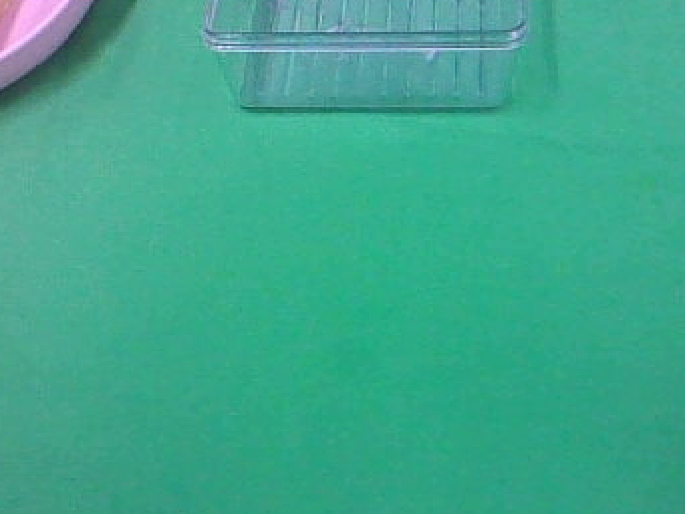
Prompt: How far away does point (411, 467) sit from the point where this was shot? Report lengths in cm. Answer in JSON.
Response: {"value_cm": 33.9}

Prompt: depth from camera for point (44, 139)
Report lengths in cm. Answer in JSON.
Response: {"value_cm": 43.4}

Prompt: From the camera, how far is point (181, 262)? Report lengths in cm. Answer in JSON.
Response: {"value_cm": 39.3}

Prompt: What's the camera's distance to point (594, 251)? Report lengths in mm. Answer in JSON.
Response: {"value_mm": 379}

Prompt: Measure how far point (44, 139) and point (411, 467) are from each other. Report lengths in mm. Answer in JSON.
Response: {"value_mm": 219}

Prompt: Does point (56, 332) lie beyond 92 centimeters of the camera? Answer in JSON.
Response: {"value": false}

